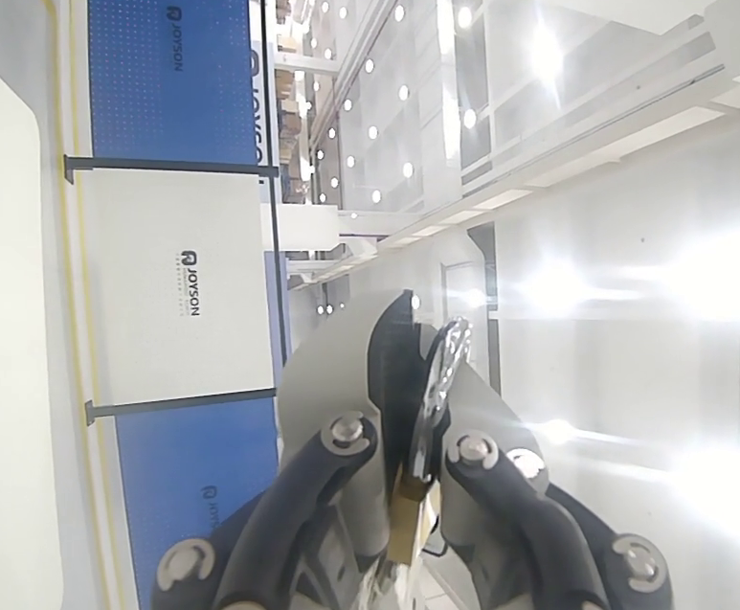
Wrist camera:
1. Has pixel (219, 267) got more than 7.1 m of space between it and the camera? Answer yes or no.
no
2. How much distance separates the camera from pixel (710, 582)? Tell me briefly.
That's 3.14 m.
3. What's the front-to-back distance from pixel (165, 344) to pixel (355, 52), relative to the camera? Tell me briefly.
Roughly 4.34 m.
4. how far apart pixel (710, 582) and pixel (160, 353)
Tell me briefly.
Best guess: 4.44 m.
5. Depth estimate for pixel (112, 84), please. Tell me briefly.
Depth: 2.84 m.
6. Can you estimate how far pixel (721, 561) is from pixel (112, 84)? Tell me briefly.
Around 5.34 m.
